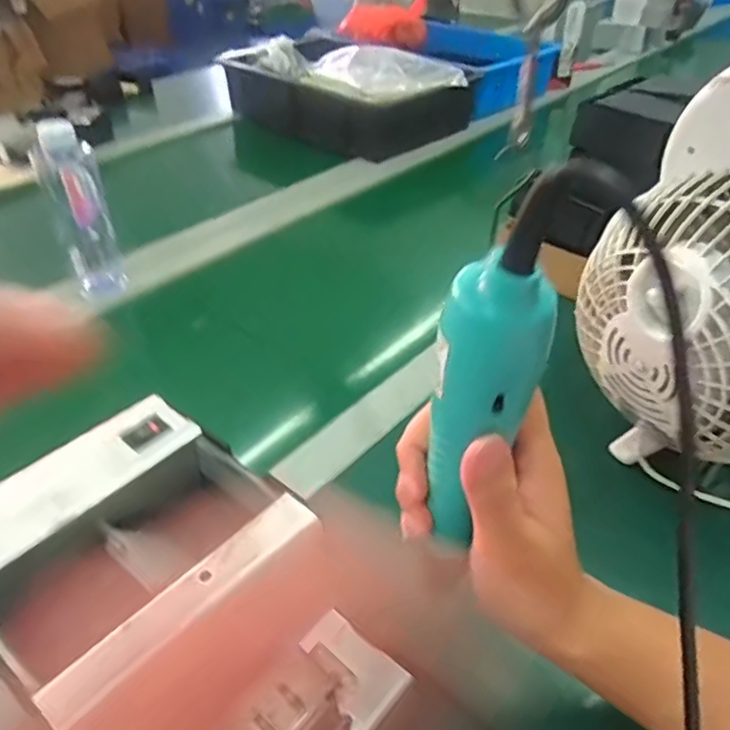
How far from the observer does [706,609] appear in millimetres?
474

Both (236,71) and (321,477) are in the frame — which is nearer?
(321,477)

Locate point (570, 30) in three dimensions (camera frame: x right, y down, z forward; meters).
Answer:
(0.407, -0.663, 1.257)

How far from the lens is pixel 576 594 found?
0.273 metres

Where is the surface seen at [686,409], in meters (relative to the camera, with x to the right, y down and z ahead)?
(0.217, 0.030, 0.427)

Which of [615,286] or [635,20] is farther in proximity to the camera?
[635,20]

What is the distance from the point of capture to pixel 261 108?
111.1 cm

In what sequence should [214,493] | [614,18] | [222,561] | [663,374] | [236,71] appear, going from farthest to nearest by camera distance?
[614,18]
[236,71]
[663,374]
[214,493]
[222,561]

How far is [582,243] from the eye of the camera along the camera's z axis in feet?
2.113

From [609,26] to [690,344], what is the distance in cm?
150.4

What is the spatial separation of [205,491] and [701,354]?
0.307m

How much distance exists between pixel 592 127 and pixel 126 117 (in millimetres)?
1013

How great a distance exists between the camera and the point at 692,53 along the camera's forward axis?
5.512 feet

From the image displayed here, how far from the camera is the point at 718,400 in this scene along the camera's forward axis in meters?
0.400

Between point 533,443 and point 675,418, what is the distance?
0.222 metres

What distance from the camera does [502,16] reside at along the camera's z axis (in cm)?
203.5

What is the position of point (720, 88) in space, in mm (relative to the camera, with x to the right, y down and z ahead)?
(226, -176, 404)

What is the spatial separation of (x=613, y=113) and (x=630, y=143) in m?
0.031

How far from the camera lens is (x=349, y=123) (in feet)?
3.294

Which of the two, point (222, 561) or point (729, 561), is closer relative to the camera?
point (222, 561)

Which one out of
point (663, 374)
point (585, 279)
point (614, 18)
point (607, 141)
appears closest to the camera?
point (663, 374)

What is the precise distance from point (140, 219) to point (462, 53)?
81.0 cm

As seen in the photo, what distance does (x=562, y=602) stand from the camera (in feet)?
0.883
